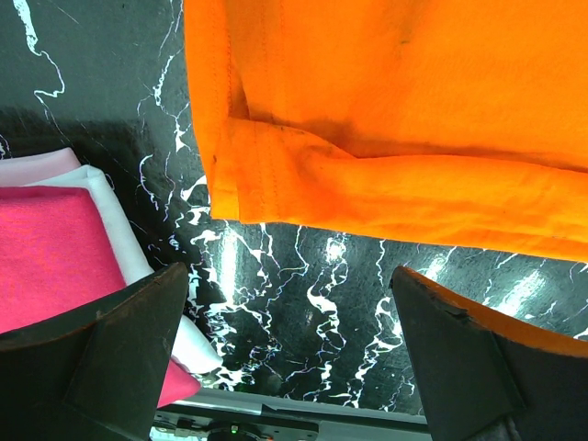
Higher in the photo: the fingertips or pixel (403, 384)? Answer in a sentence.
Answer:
In the photo, the fingertips appear higher than pixel (403, 384).
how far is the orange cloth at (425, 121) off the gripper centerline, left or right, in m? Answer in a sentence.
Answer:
In the left-right direction, the orange cloth at (425, 121) is displaced from the claw by 0.064 meters right.
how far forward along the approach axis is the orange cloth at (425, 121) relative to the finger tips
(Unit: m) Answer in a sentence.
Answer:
The gripper's remaining advance to be level with the orange cloth at (425, 121) is 0.066 meters.
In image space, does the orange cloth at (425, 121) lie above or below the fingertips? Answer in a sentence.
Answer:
In the image, the orange cloth at (425, 121) is above the fingertips.
